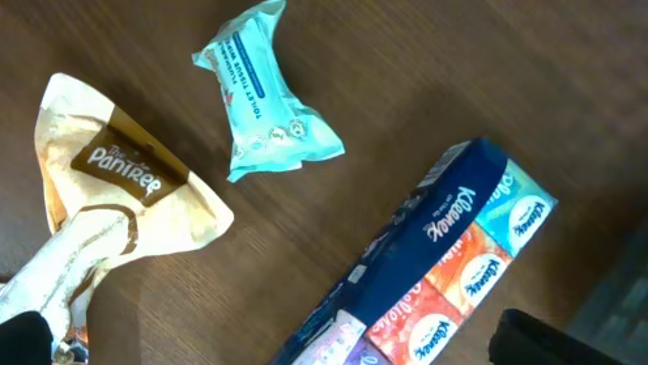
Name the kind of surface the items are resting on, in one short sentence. They are on a dark brown, wood-look surface.
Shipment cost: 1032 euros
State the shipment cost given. 1032 euros
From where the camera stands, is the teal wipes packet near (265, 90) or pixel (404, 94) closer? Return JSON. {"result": "teal wipes packet near (265, 90)"}
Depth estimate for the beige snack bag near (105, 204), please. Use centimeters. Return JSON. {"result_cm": 25.1}
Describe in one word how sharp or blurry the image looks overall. Blurry
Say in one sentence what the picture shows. A teal packet of toilet tissue, a cream and brown packet, and a multipack of Kleenex tissues lie spread out on a brown surface, with dark gripper tips at the lower edges.
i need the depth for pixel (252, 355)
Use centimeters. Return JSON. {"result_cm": 30.9}
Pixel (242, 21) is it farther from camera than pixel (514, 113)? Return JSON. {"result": false}
